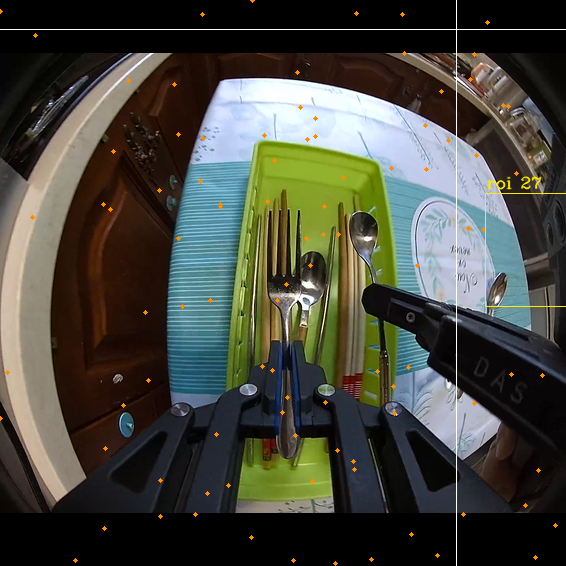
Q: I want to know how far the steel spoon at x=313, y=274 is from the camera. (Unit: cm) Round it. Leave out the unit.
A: 17
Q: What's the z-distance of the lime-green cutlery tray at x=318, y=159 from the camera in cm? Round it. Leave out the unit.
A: 17
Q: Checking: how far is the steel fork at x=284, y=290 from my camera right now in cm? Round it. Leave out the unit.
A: 12
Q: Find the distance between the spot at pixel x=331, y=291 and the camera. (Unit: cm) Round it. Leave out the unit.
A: 18
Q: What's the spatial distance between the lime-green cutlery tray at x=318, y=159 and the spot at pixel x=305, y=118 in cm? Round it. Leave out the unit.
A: 12
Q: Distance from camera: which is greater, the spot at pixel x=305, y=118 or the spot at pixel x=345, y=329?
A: spot at pixel x=305, y=118
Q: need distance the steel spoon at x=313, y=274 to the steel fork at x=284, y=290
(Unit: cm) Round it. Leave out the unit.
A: 5
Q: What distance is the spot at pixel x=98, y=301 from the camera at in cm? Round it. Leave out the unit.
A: 19
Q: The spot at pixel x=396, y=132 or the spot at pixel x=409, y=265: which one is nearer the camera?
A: spot at pixel x=409, y=265
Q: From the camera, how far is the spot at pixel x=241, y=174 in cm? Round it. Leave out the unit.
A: 20
